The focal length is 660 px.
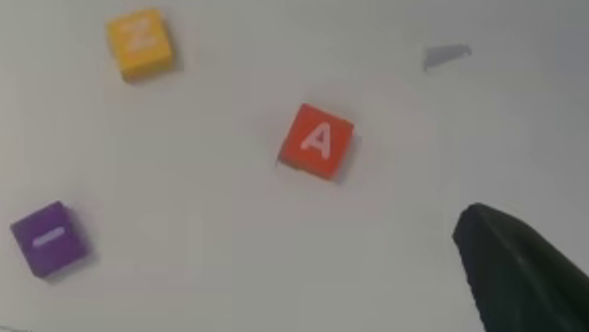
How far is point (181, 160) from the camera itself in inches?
14.07

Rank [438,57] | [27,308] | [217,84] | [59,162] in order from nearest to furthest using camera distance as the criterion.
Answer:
1. [27,308]
2. [59,162]
3. [217,84]
4. [438,57]

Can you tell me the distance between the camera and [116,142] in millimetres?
354

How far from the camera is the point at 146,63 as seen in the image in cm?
35.1

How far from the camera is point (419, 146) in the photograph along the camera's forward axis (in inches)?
14.99

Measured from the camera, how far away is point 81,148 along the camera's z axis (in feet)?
1.147

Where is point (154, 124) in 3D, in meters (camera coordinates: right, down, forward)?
(-0.077, -0.023, 0.360)

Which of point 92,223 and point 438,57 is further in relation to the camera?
point 438,57

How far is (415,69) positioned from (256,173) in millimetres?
106

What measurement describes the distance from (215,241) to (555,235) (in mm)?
181

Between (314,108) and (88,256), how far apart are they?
0.143m

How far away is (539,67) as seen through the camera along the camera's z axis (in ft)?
1.322

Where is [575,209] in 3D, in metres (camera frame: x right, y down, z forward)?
(0.147, 0.025, 0.386)

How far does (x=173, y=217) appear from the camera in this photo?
349 mm

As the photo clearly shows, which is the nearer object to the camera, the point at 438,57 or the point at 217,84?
the point at 217,84

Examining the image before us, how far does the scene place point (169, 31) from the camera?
0.374 metres

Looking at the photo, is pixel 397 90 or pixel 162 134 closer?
pixel 162 134

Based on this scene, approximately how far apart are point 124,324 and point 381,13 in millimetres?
224

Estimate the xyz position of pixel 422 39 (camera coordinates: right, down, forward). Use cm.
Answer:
(6.8, -6.9, 39.6)

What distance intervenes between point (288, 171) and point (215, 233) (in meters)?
0.052

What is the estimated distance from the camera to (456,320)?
36.1cm

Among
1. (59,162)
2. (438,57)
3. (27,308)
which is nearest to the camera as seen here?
(27,308)

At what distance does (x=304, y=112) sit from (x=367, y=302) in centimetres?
10.5
